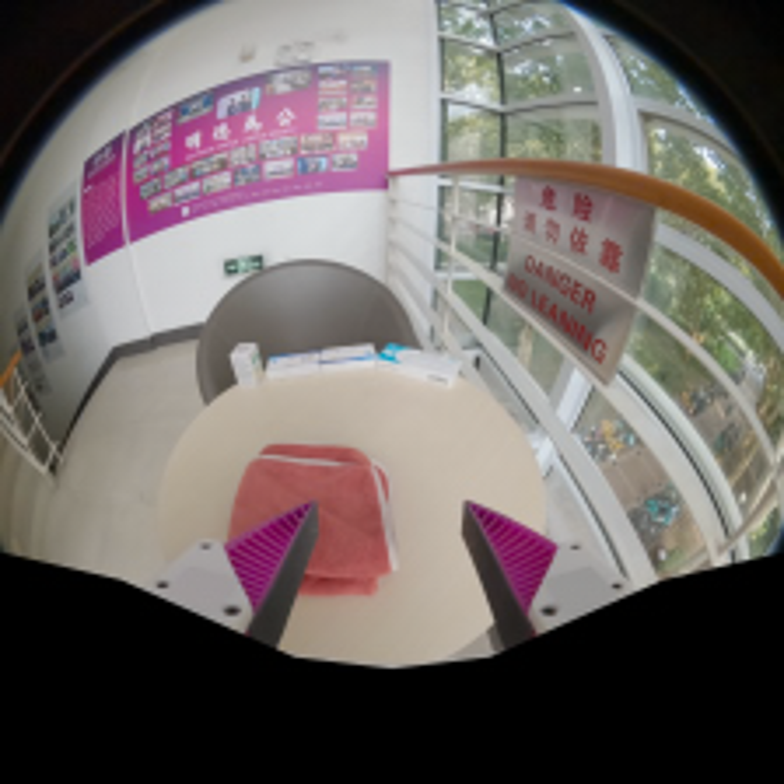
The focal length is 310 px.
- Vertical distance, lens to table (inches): 13.7
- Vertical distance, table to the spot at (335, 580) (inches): 1.0
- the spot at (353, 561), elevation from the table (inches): 1.9
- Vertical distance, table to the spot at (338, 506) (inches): 1.9
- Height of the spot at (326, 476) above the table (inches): 1.9
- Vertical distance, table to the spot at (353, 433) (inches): 0.0
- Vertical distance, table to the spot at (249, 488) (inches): 1.8
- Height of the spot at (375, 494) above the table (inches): 2.1
